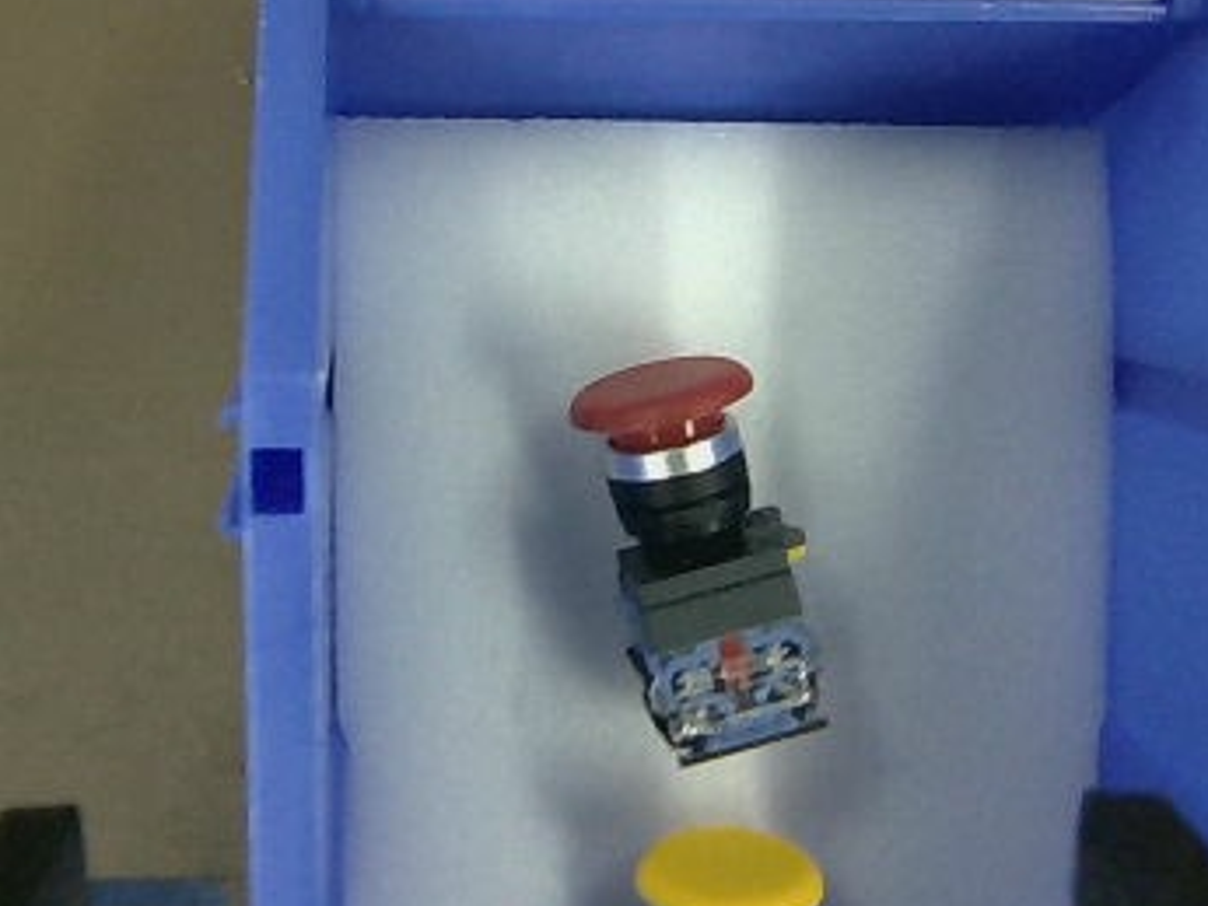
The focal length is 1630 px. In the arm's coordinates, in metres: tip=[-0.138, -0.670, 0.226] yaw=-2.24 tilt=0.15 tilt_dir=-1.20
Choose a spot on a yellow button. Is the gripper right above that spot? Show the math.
Yellow button: pixel (730, 883)
Where the gripper would land: (444, 525)
Offset right in the picture ≈ 0.057 m
Offset up in the picture ≈ -0.075 m
Picture right, in the arm's axes = (cos(yaw), sin(yaw)) = (cos(-2.24), sin(-2.24)) = (-0.620, -0.784)
Picture up, in the arm's axes = (-sin(yaw), cos(yaw)) = (0.784, -0.620)
Move = offset right · picture right + offset up · picture up = 0.057 · (-0.620, -0.784) + (-0.075) · (0.784, -0.620) = (-0.094, 0.002) m
New position = tip + move = (-0.138, -0.670) + (-0.094, 0.002) = (-0.232, -0.668) m
Length of the move = √((-0.094)² + 0.002²) = 0.094 m
Lined up (within 0.02 m)? 0.094 ≥ 0.02, so no
